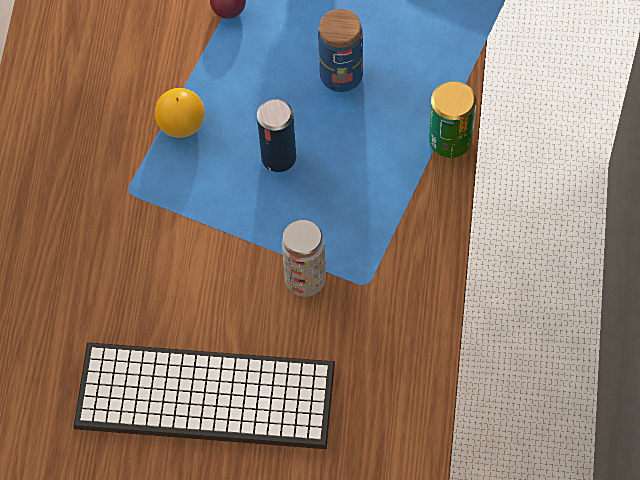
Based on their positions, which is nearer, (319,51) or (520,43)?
(319,51)

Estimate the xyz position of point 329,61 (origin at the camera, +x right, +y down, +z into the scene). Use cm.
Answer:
(1.4, -26.8, 276.9)

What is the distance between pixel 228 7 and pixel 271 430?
695 mm

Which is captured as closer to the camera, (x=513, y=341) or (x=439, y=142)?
(x=439, y=142)

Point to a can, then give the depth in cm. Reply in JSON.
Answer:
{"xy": [276, 135], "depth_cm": 268.0}

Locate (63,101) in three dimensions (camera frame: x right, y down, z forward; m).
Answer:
(-0.397, -0.214, 2.850)

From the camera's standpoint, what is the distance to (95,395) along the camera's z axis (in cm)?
261.0

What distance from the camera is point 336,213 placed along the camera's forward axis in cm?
275.0

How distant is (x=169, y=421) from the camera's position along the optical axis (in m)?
2.589

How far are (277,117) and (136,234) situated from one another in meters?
0.280

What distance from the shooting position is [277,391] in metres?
2.606

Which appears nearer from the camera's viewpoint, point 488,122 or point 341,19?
point 341,19

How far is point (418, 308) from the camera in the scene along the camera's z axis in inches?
105.42

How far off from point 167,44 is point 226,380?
587 mm

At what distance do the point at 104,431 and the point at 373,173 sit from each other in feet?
1.848

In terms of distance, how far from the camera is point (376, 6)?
2915 millimetres

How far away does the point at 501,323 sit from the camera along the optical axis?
11.467ft

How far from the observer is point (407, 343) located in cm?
265.3
